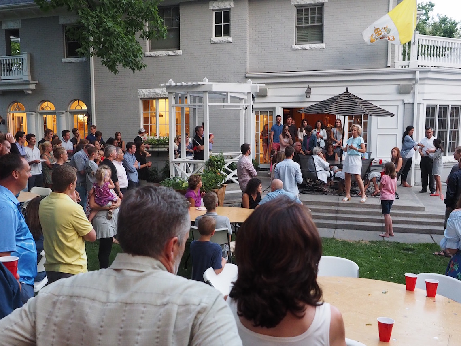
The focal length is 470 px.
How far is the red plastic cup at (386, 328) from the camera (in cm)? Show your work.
Edge pixels: (385, 317), (385, 342)
Actual span ~ 15.6 cm
Apparent span = 342 - 317 = 25 px
Distance = focal length * actual span / apparent span = 470 * 15.6 / 25 = 293.3 cm
